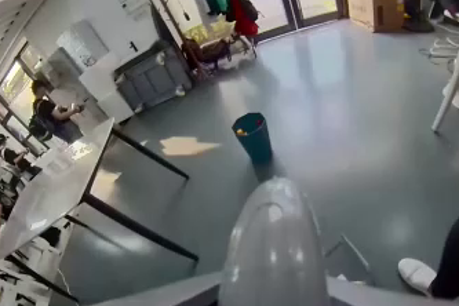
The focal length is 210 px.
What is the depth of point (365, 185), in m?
0.998
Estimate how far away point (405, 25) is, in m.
1.880
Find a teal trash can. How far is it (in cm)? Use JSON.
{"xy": [251, 135], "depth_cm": 117.2}
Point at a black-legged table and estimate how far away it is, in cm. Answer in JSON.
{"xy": [69, 181], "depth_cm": 69.4}
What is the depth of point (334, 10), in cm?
249.6
